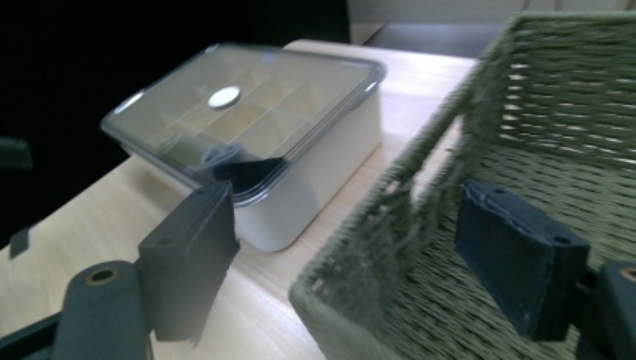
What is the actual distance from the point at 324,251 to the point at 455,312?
0.420 ft

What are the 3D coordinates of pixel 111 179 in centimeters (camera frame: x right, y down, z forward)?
(-27.9, 0.1, 44.0)

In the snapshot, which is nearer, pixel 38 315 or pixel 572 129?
pixel 572 129

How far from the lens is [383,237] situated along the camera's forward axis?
17.2 centimetres

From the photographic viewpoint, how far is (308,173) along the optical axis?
26.6cm

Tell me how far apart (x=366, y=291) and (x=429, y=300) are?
0.067 metres

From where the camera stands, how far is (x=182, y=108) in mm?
454

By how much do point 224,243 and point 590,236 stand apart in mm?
257

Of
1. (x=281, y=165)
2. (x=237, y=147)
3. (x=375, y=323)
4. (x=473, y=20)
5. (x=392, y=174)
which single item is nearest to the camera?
(x=392, y=174)

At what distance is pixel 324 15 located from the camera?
1.304m

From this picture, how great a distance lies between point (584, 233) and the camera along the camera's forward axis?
0.228 meters

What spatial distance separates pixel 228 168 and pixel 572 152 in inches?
11.38

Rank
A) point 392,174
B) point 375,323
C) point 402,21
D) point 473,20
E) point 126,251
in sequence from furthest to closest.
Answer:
point 402,21
point 473,20
point 126,251
point 375,323
point 392,174

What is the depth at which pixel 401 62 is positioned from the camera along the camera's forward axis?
0.466m

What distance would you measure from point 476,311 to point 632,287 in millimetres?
174

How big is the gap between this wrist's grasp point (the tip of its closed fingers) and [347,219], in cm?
3.8

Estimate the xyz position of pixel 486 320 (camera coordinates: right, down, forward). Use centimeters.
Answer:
(10.7, 9.0, 20.5)

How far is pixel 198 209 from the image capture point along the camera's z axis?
0.265 ft

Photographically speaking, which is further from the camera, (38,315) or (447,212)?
(38,315)

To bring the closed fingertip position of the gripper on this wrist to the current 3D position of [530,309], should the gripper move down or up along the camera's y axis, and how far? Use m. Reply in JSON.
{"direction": "down", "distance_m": 0.022}

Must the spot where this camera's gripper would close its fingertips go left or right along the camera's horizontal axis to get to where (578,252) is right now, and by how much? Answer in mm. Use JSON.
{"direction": "right", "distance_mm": 42}

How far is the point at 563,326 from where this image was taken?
0.068 meters

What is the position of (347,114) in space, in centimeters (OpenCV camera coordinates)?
(2.5, -5.4, 27.5)

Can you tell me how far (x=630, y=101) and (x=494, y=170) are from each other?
0.324 feet

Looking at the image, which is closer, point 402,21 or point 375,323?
point 375,323

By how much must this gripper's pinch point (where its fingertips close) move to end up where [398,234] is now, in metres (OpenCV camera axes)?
(0.038, 0.026, 0.077)

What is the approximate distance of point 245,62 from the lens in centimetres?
45.3
